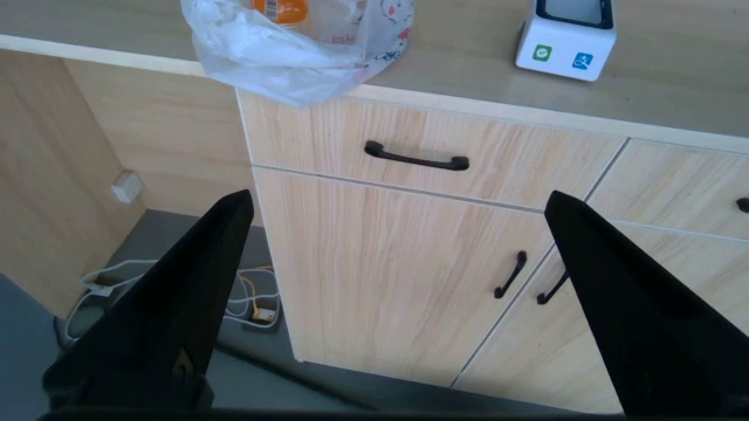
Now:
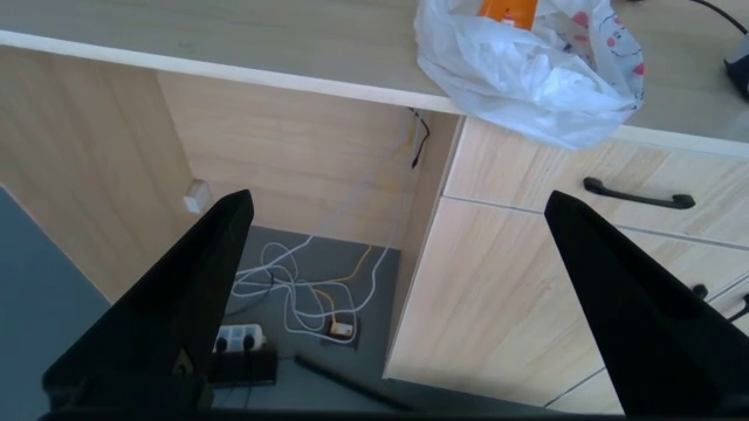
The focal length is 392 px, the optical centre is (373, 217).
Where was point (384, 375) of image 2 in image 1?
[297, 358]
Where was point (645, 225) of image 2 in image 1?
[442, 189]
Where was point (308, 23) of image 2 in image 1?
[117, 1]
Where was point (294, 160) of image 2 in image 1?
[212, 149]
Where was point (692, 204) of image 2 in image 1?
[466, 165]
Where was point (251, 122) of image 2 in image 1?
[163, 111]
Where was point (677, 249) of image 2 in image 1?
[483, 215]
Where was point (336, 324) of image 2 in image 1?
[258, 309]
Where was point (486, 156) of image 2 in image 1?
[269, 122]
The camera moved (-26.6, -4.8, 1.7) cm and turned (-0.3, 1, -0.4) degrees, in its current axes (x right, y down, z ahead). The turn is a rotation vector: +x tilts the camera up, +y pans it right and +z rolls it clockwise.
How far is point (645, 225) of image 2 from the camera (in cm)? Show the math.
Match in image 1: (442, 189)
Lens distortion: small
Without the rotation = (442, 189) rotated by (0.3, -1, 0.4) degrees = (435, 187)
Disparity in x = 435 - 645 = -210 px
Pixels from centre = 435 - 373 = 62 px
Depth = (focal length * move right - pixels from centre * move ahead) / disparity = (392 * (-26.6) - 62 * 1.7) / (-210) = (-10427.2 - 105.4) / (-210) = -10532.6 / (-210) = 50.2 cm
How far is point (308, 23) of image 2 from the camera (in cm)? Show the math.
Match in image 1: (117, 1)
Lens distortion: small
Without the rotation = (117, 1) rotated by (0.3, -1, 0.4) degrees = (108, -6)
Disparity in x = 108 - 308 = -200 px
Pixels from centre = 108 - 373 = -265 px
Depth = (focal length * move right - pixels from centre * move ahead) / disparity = (392 * (-26.6) - (-265) * 1.7) / (-200) = (-10427.2 - (-450.5)) / (-200) = -9976.7 / (-200) = 49.9 cm
